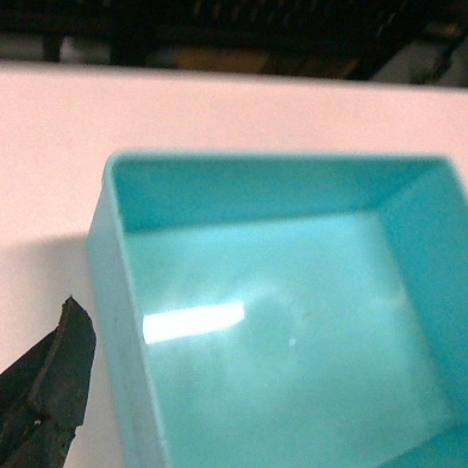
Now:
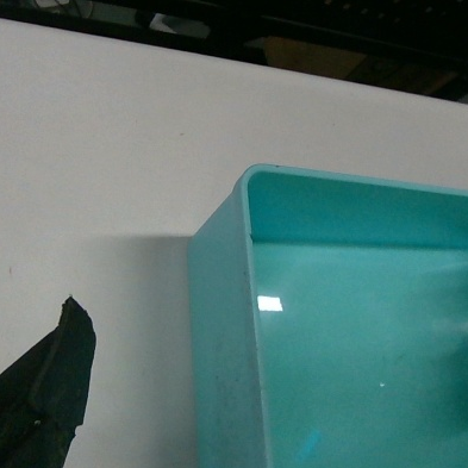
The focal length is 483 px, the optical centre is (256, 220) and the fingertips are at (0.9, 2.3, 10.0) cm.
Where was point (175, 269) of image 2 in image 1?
[77, 265]
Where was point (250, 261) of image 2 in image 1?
[125, 252]
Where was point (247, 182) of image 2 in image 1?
[110, 172]
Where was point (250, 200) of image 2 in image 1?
[119, 190]
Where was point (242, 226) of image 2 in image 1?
[114, 218]
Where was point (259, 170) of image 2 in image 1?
[119, 158]
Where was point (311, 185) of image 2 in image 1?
[179, 167]
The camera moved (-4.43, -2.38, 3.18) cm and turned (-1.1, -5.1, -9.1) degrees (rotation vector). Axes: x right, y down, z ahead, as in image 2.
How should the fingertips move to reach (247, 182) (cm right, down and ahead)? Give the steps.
Same point in image 1: (110, 172)
Lens distortion: small
With the camera's turn undone = (110, 172) rotated by (1.1, 5.1, 9.1) degrees = (165, 145)
Disparity in x = 165 - 247 = -82 px
Pixels from centre = 165 - 256 = -91 px
Depth = (focal length * move right - pixels from centre * move ahead) / disparity = (483 * (-4.43) - (-91) * 3.18) / (-82) = (-2139.69 - (-289.38)) / (-82) = -1850.31 / (-82) = 22.6 cm
Right of the camera = (x - centre x) * depth / focal length = (247 - 256) * 22.6 / 483 = -0.4 cm
Down from the camera = (y - centre y) * depth / focal length = (182 - 220) * 22.6 / 483 = -1.8 cm
Offset = (right, down, depth) - fingertips = (-0.4, -1.8, 22.6) - (0.9, 2.3, 10.0) = (-1.3, -4.1, 12.6) cm
If I closed now, would that point be between the fingertips? no
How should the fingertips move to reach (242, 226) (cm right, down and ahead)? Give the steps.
Same point in image 1: (114, 218)
Lens distortion: small
With the camera's turn undone = (114, 218) rotated by (1.1, 5.1, 9.1) degrees = (162, 190)
Disparity in x = 162 - 242 = -80 px
Pixels from centre = 162 - 256 = -94 px
Depth = (focal length * move right - pixels from centre * move ahead) / disparity = (483 * (-4.43) - (-94) * 3.18) / (-80) = (-2139.69 - (-298.92)) / (-80) = -1840.77 / (-80) = 23.0 cm
Right of the camera = (x - centre x) * depth / focal length = (242 - 256) * 23.0 / 483 = -0.7 cm
Down from the camera = (y - centre y) * depth / focal length = (226 - 220) * 23.0 / 483 = 0.3 cm
Offset = (right, down, depth) - fingertips = (-0.7, 0.3, 23.0) - (0.9, 2.3, 10.0) = (-1.6, -2.0, 13.0) cm
If I closed now, would that point be between the fingertips? no
